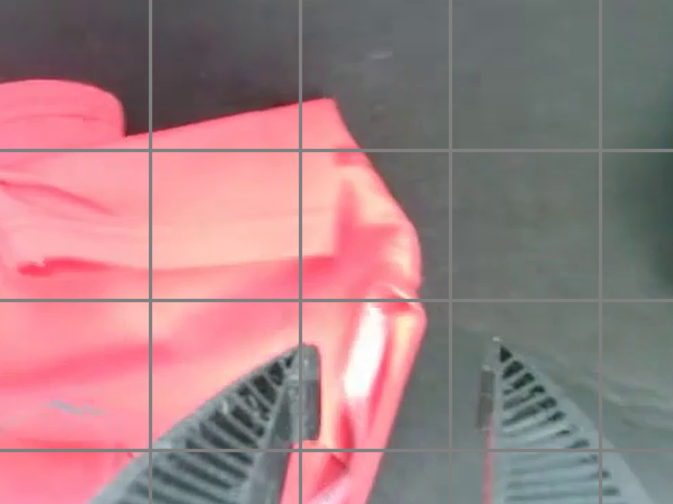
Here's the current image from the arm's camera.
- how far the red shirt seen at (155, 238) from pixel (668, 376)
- I get 194 millimetres.
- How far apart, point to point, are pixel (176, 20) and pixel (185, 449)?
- Best guess: 197 millimetres.
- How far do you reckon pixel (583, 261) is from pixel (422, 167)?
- About 71 millimetres, straight-line.
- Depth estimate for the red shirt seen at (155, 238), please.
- It's about 213 millimetres away.
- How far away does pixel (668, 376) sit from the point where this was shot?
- About 230 millimetres.
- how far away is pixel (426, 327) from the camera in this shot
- 238 millimetres, roughly.
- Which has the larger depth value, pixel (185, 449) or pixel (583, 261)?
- Pixel (583, 261) is farther.
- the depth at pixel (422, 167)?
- It's 239 millimetres away.
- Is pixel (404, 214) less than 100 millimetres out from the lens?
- No.
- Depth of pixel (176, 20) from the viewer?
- Estimated at 248 millimetres.
